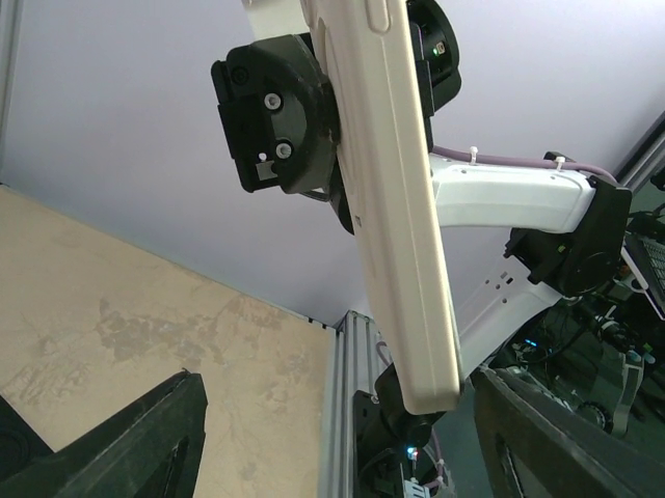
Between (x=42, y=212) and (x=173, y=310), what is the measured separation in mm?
292

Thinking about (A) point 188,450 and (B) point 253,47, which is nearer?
(A) point 188,450

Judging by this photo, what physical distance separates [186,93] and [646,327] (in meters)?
1.66

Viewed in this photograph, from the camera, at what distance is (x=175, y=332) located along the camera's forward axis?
1.938 feet

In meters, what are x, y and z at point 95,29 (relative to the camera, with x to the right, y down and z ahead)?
(-0.373, -0.345, 0.627)

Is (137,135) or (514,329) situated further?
(137,135)

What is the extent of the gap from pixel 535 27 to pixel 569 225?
1.332ft

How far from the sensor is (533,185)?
0.34 m

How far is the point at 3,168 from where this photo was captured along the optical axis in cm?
72.8

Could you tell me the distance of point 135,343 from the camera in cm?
54.1

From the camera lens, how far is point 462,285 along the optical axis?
827mm

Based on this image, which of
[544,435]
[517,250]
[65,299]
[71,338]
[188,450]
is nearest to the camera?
[544,435]

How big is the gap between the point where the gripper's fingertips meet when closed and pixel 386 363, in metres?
0.70

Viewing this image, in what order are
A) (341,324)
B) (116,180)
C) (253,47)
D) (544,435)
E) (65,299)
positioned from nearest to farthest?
(544,435), (253,47), (65,299), (116,180), (341,324)

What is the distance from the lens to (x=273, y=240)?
2.548 feet

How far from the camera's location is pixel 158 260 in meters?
0.71

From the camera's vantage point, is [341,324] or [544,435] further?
[341,324]

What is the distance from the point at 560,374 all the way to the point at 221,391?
8.397ft

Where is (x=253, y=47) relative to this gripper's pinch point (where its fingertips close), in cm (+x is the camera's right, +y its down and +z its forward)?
(-3.4, -11.7, 6.9)

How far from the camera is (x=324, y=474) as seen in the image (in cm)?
51.2

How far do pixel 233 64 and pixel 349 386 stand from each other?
0.58 meters

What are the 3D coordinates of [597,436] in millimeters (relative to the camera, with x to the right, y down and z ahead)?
(40, 28, 61)

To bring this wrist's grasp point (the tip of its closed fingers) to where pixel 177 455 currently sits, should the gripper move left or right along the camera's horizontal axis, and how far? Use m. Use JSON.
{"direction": "left", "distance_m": 0.034}

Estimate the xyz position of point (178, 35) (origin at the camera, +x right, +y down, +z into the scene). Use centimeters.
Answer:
(-24.3, -33.5, 62.8)

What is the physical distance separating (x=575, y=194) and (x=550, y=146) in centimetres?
39.4

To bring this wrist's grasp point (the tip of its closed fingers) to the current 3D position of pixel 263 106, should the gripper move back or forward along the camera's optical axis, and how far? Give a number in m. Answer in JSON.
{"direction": "forward", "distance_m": 0.079}

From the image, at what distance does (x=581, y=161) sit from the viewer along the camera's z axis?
704 millimetres
